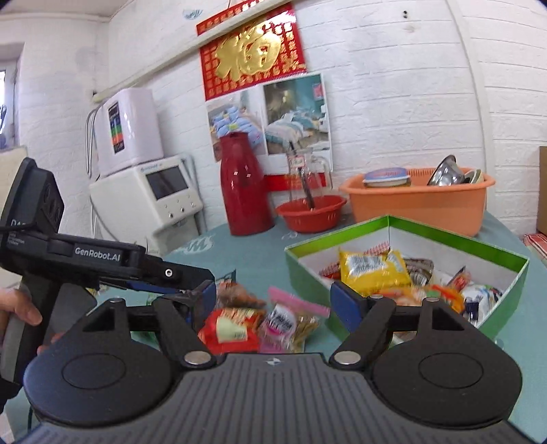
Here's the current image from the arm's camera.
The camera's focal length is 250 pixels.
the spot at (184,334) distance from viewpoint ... 6.6 centimeters
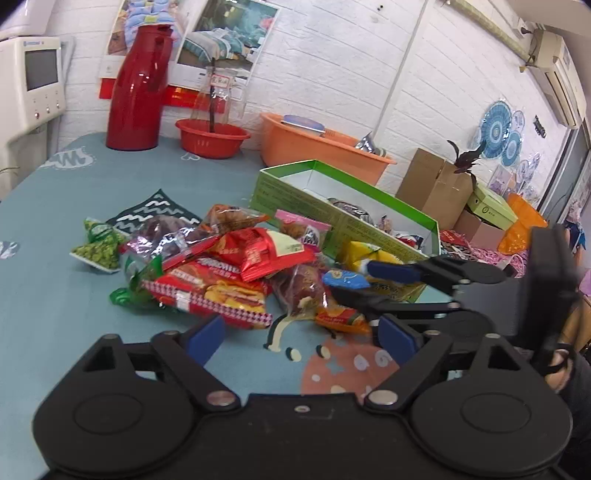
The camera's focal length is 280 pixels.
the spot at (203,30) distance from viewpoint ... 46.2 centimeters
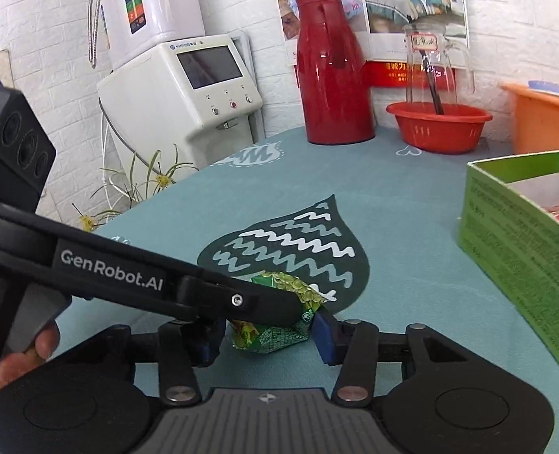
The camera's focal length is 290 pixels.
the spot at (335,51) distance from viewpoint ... 42.9 centimeters
